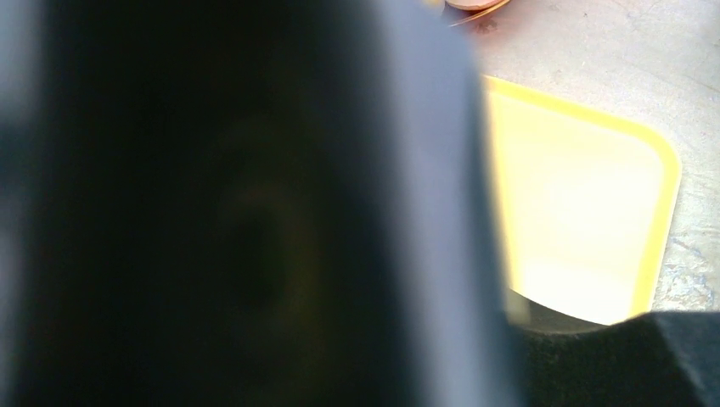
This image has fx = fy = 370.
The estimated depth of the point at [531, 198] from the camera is 0.266m.
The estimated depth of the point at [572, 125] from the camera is 0.284m.
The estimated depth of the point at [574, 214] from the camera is 0.258m.
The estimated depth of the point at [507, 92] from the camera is 0.300m.
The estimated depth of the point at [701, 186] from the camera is 0.259m.
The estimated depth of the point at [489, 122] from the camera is 0.293m.
